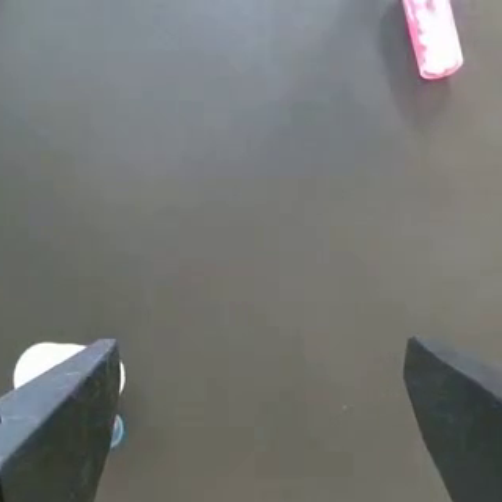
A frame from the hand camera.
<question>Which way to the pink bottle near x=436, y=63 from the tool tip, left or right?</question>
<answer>It's right for the pink bottle near x=436, y=63.</answer>
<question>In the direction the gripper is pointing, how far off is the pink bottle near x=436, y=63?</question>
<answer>The pink bottle near x=436, y=63: 8.0 in.</answer>
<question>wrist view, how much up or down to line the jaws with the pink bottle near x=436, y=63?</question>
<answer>Move 2.8 in up.</answer>
